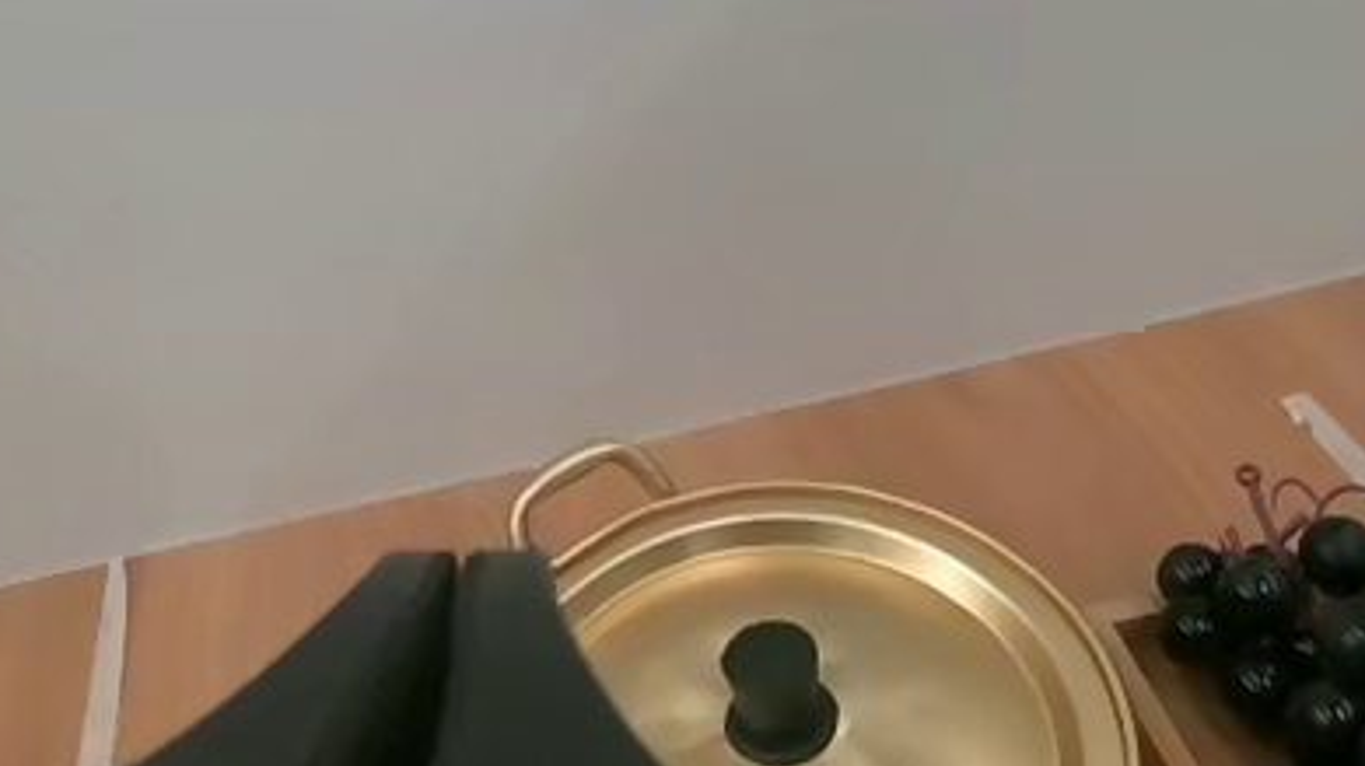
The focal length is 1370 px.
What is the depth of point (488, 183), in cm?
48.1
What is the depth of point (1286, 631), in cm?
37.8
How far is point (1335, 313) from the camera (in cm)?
55.3
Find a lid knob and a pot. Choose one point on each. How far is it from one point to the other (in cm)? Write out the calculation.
Lid knob: pixel (782, 715), depth ≈ 32.7 cm
Pot: pixel (852, 676), depth ≈ 34.9 cm
Difference in the image plane ≈ 2.1 cm
Depth difference = 34.9 - 32.7 = 2.2 cm
Distance = √(difference in the image plane² + depth difference²) = √(2.1² + 2.2²) = 3.0 cm
